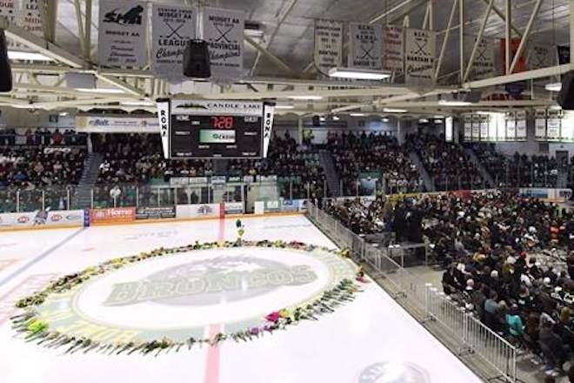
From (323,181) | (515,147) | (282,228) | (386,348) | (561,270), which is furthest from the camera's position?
(515,147)

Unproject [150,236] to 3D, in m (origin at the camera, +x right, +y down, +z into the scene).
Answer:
(-5.58, 1.82, 17.16)

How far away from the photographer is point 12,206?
18969 mm

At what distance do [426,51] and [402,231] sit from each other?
5675 millimetres

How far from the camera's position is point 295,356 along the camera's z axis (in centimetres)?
700

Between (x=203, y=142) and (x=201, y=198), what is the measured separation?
9.29m

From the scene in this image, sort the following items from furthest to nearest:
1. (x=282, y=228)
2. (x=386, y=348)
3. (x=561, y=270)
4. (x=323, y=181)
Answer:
1. (x=323, y=181)
2. (x=282, y=228)
3. (x=561, y=270)
4. (x=386, y=348)

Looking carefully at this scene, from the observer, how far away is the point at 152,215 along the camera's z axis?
20.9 meters

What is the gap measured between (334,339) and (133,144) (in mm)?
23024

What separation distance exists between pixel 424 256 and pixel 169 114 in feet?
28.6

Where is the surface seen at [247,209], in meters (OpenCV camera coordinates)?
(-2.12, 0.95, 22.53)

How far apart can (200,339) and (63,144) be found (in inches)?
914

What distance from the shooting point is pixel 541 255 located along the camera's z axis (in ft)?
43.0

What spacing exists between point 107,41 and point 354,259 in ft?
29.1

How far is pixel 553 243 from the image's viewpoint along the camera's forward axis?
13594 mm

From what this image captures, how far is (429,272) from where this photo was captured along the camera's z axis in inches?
471

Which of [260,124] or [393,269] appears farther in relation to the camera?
[260,124]

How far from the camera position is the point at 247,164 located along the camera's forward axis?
87.5ft

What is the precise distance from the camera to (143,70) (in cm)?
902

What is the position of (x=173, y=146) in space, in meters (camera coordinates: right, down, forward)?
(-3.34, -1.32, 12.41)

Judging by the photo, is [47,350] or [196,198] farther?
[196,198]

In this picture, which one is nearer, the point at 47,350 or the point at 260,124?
the point at 47,350

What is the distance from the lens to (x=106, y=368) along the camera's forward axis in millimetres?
6703
